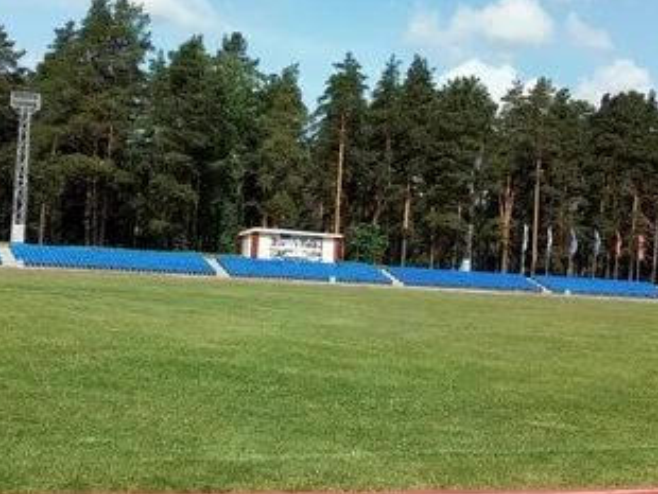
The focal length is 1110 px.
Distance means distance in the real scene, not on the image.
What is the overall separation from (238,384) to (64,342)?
5.32 m

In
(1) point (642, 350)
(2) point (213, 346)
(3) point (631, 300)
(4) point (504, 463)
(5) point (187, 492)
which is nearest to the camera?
(5) point (187, 492)

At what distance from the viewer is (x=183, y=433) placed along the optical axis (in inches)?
518

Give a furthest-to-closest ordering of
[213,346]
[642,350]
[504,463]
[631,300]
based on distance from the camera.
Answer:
1. [631,300]
2. [642,350]
3. [213,346]
4. [504,463]

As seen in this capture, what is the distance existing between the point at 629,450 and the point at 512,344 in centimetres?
1379

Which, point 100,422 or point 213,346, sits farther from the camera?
point 213,346

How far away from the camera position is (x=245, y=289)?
5174 cm

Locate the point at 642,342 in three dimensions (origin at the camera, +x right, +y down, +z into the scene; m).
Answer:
(9.05, 2.77, 32.44)

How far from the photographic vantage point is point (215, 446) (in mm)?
12611

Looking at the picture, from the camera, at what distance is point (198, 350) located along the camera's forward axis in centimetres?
2124

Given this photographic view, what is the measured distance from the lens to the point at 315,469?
1189 centimetres

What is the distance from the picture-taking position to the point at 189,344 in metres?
22.3

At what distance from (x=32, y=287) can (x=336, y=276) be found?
125 feet

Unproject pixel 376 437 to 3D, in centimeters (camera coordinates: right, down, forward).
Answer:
(59, 239, 1386)

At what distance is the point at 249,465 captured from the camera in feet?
38.7

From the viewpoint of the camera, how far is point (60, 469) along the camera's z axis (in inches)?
432

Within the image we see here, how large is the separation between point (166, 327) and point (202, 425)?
12268 mm

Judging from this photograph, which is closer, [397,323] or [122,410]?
[122,410]

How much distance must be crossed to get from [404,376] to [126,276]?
141 feet

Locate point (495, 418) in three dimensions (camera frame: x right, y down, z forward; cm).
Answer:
(236, 244, 1583)

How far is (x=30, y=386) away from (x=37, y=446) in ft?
12.5

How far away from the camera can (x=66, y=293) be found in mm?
37366
